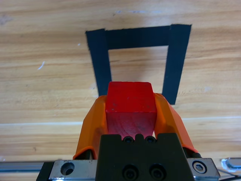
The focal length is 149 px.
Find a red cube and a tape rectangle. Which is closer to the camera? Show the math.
Red cube: pixel (131, 109), depth ≈ 11.6 cm
Tape rectangle: pixel (175, 60), depth ≈ 16.2 cm
Comparison: 11.6 < 16.2
Answer: red cube
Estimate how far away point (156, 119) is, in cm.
11.9
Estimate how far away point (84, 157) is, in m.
0.083
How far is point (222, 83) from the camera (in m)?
0.178
